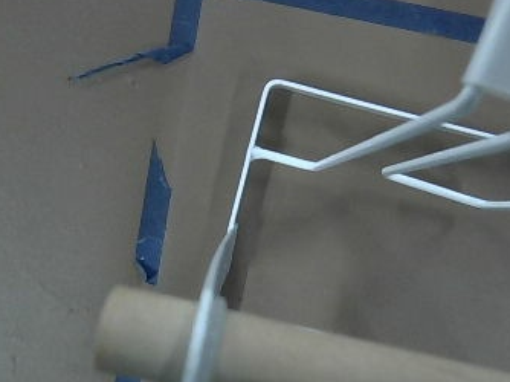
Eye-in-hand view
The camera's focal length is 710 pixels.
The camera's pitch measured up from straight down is 2 deg.
